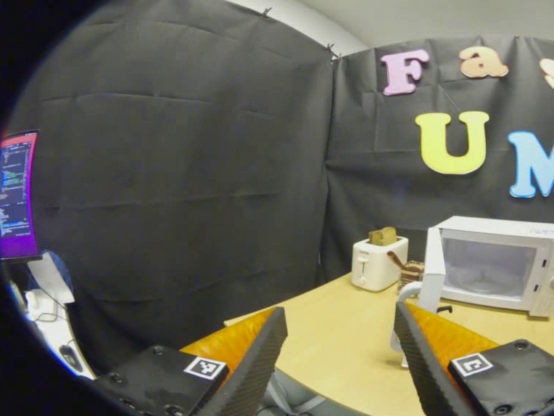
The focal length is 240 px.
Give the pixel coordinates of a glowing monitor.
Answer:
(14,193)

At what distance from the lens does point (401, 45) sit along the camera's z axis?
907mm

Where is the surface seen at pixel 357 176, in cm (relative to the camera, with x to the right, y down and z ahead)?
(41.6, -18.7, 114.3)

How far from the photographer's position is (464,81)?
0.67m

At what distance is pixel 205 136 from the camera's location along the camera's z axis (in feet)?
2.84

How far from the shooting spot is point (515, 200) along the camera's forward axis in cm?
55.6

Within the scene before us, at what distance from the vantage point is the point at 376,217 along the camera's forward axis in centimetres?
106.4

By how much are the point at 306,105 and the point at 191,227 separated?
0.89 metres

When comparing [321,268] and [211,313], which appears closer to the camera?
[211,313]

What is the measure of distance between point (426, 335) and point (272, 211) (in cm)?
97.9

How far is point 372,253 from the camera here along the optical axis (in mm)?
688

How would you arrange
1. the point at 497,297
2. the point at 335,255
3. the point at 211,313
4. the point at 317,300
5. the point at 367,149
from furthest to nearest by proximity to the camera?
1. the point at 335,255
2. the point at 367,149
3. the point at 211,313
4. the point at 317,300
5. the point at 497,297

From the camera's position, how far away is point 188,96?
0.81 metres

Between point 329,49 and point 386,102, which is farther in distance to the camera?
point 329,49

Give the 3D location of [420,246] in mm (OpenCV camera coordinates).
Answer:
(641, 206, 889)

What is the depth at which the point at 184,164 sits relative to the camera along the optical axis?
0.83 meters

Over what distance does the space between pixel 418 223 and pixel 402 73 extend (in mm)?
930

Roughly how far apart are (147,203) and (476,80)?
4.990 ft
